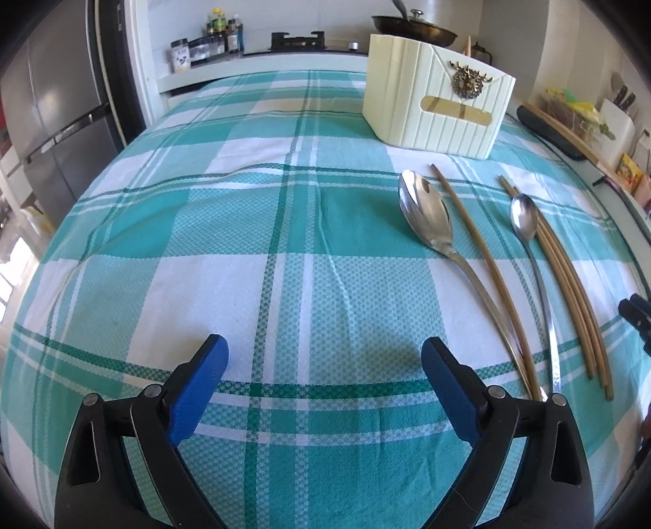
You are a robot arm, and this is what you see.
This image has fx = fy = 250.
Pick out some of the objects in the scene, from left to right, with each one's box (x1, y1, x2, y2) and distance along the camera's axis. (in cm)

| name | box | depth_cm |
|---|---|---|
| cream plastic box | [363, 35, 515, 159] | 19.1 |
| large metal spoon | [399, 170, 531, 398] | 15.4 |
| large metal spoon | [510, 194, 562, 393] | 16.6 |

